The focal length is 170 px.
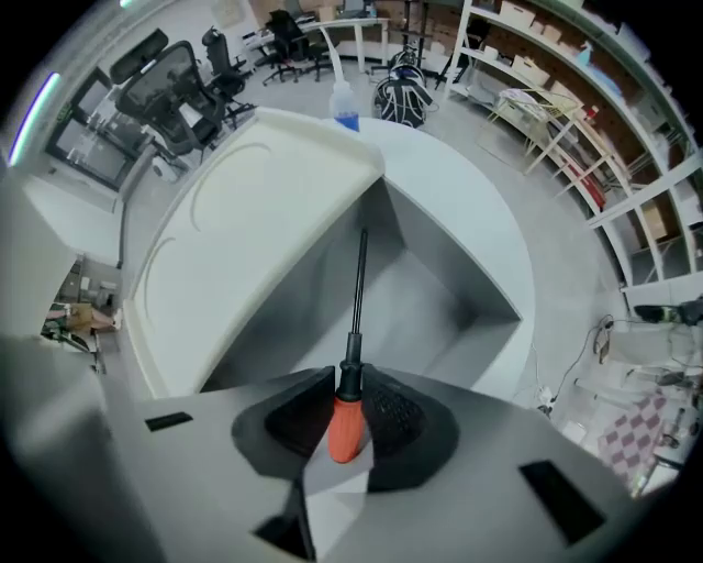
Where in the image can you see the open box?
(287, 308)

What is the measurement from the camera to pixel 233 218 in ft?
0.278

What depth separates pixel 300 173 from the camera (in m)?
0.080

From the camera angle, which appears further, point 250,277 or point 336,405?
point 336,405

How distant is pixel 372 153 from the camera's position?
7.5 cm

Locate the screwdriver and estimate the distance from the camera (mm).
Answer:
(353,370), 101 mm

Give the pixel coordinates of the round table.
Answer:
[471, 186]

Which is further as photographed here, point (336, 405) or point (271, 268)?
point (336, 405)

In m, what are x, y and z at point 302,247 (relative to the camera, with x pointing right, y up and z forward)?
(-0.023, 0.018, 0.075)

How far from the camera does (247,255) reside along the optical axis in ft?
0.259

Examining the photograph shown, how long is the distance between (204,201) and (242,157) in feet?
0.140

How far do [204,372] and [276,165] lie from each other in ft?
0.429

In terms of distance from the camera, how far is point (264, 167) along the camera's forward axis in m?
0.086

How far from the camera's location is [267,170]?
3.33 inches

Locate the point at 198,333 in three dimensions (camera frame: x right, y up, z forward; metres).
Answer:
(-0.090, -0.028, 0.075)

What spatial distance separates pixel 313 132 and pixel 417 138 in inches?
5.70

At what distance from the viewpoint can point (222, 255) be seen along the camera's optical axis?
0.082 metres

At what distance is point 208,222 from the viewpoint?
0.291 ft
